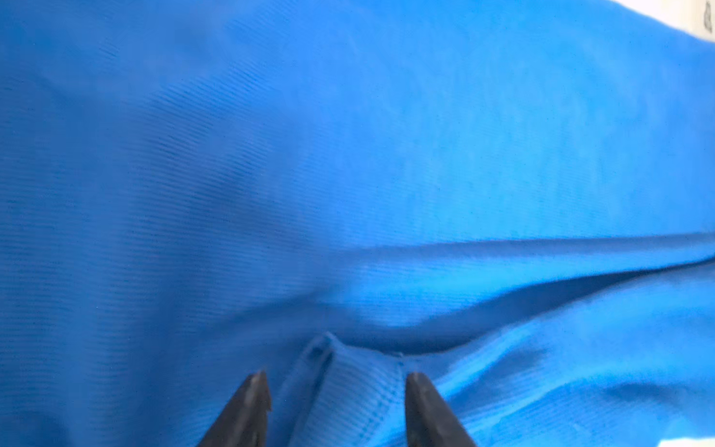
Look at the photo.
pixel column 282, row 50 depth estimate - 4.9 inches
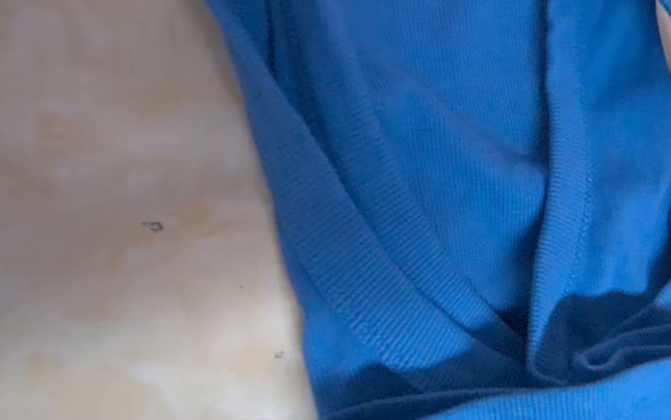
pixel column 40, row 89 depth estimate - 7.1 inches
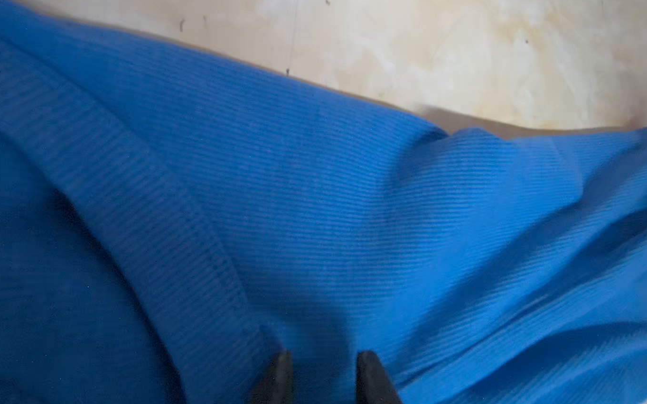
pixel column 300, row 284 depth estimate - 3.8 inches
